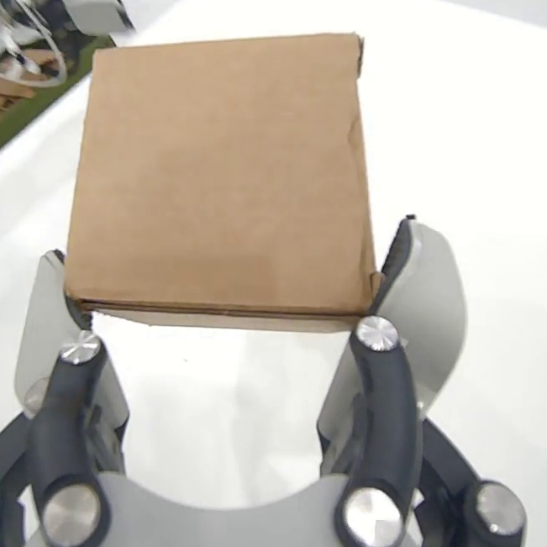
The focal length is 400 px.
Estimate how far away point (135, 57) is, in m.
0.118
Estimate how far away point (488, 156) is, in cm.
29.8
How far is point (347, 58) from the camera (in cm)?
11.1
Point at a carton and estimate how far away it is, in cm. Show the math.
Pixel: (220, 176)
Edge pixels: (76, 182), (367, 182)
Span in pixels = 367 − 76 = 291 px
Real span ≈ 7.7 cm
Depth = focal length × real span ÷ span in pixels = 400 × 7.7 ÷ 291 = 10.6 cm
